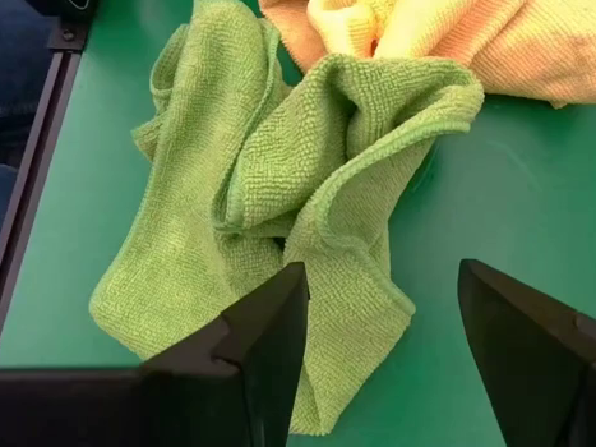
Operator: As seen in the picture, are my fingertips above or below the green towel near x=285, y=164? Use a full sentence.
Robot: The fingertips appear below the green towel near x=285, y=164 in the picture.
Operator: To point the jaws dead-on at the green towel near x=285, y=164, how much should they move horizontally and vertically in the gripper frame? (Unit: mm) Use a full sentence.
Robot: Lining the jaws up with the green towel near x=285, y=164 requires a translation of 32mm left and 18mm up.
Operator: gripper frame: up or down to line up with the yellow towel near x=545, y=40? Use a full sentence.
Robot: For pointing at the yellow towel near x=545, y=40, the required vertical shift in gripper coordinates is up.
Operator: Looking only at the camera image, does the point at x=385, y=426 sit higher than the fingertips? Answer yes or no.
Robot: No.
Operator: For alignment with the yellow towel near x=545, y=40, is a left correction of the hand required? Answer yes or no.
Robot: No.
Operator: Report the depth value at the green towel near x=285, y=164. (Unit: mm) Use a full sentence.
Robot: Seen from the camera, the green towel near x=285, y=164 lies at a depth of 159mm.
